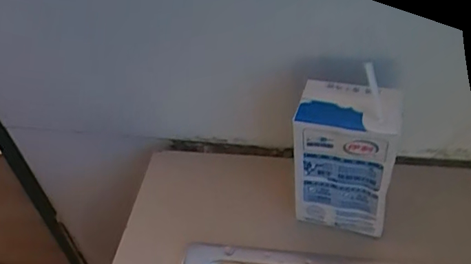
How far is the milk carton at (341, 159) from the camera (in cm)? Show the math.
Edges: (367, 62), (335, 227)
Real span ~ 11.8 cm
Apparent span = sqrt((367 - 335)**2 + (227 - 62)**2) = 168 px
Focal length ~ 500 px
Depth = focal length * real span / apparent span = 500 * 11.8 / 168 = 35.1 cm
